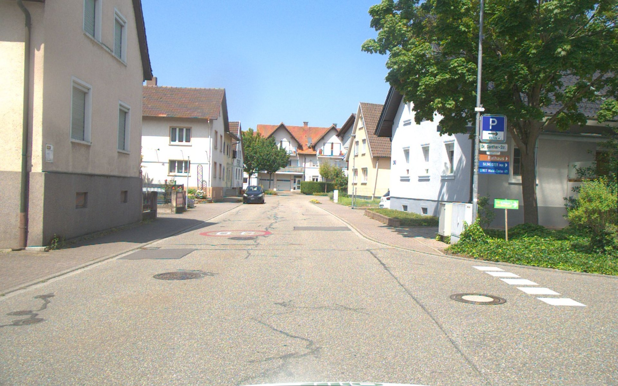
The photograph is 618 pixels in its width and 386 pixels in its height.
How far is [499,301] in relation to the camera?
282 inches

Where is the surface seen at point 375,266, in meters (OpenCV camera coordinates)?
(1.21, 1.44, 10.20)

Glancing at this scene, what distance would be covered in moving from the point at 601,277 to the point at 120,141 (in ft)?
46.9

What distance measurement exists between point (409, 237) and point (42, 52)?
10.8m

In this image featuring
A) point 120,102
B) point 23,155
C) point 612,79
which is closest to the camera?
point 23,155

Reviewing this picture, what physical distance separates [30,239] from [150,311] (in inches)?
249

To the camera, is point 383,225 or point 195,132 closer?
point 383,225

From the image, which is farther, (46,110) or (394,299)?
(46,110)

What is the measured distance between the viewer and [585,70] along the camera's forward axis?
1209cm

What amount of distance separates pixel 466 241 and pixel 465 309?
6425 mm

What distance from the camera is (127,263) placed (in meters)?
10.4

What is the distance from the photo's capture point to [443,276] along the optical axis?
9.08 metres

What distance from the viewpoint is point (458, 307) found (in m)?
6.86

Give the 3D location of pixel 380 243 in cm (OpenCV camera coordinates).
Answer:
(182, 142, 1427)

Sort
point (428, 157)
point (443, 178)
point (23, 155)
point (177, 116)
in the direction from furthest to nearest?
1. point (177, 116)
2. point (428, 157)
3. point (443, 178)
4. point (23, 155)

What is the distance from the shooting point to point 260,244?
14.3m

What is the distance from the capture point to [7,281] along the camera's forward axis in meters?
8.19

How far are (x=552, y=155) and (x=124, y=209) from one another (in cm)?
1636

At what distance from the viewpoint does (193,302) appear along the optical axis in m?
6.98

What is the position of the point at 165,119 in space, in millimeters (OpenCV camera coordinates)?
(-11657, -5282, 40739)

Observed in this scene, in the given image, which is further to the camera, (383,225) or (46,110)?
(383,225)

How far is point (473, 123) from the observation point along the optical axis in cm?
1525

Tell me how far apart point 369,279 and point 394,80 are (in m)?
8.56
